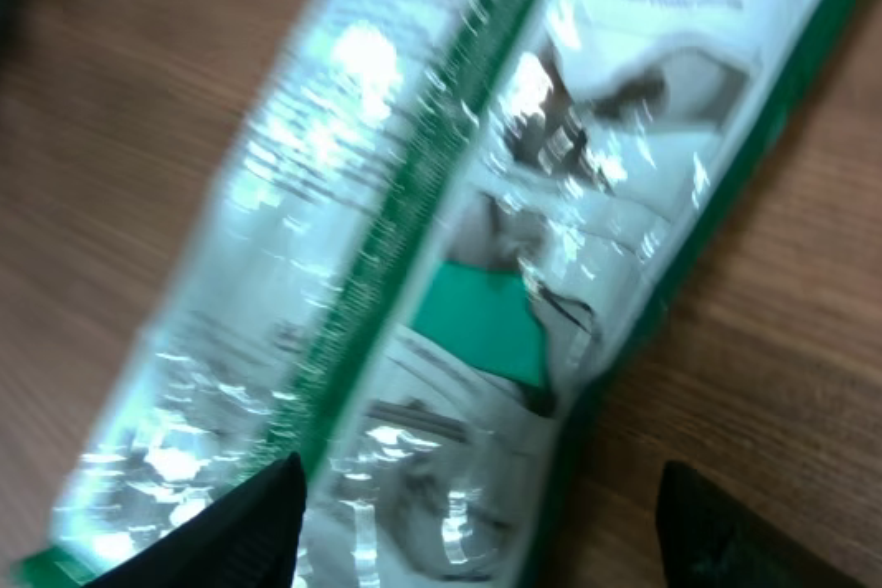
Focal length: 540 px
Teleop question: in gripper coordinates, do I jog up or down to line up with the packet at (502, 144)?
Up.

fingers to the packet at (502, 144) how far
About 78 mm.

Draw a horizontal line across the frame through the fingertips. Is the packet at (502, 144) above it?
Yes.

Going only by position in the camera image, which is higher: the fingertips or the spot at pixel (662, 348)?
The spot at pixel (662, 348).

